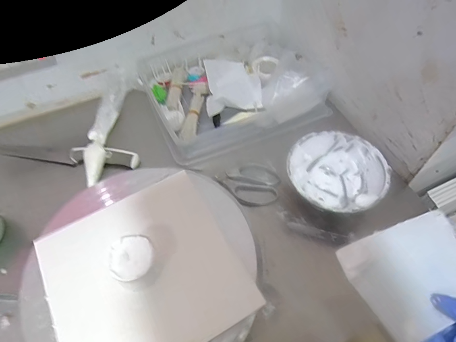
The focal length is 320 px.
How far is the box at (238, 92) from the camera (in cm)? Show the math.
Endpoints: (160, 121), (318, 64)
Physical span ≈ 38.2 cm
Span in pixels = √((318 - 160)² + (121 - 64)²) = 168 px
Depth = focal length × physical span / span in pixels = 320 × 38.2 / 168 = 72.8 cm
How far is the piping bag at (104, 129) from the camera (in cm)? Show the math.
Endpoints: (130, 68), (87, 187)
Physical span ≈ 26.0 cm
Span in pixels = √((130 - 87)² + (187 - 68)²) = 127 px
Depth = focal length × physical span / span in pixels = 320 × 26.0 / 127 = 65.5 cm
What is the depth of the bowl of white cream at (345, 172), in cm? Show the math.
Endpoints: (287, 170), (391, 170)
Physical span ≈ 18.8 cm
Span in pixels = 391 - 287 = 104 px
Depth = focal length × physical span / span in pixels = 320 × 18.8 / 104 = 57.8 cm
